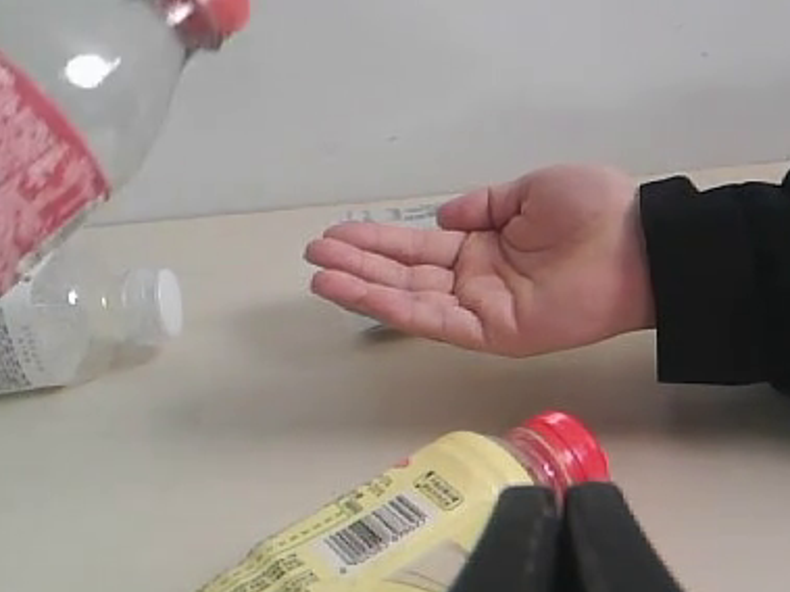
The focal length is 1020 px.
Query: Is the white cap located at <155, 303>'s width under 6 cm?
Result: yes
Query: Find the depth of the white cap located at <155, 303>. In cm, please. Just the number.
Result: 53.0
